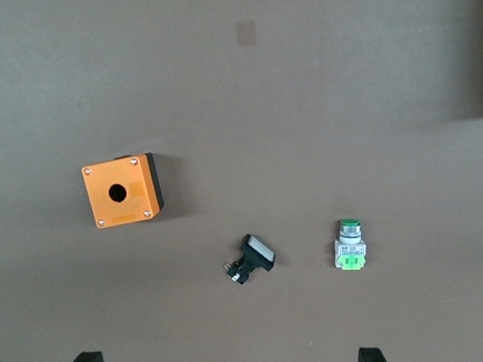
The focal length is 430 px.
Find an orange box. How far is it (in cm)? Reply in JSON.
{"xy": [122, 185], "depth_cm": 51.2}
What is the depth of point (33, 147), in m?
0.564
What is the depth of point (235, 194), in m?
0.576
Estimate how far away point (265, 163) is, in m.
0.568
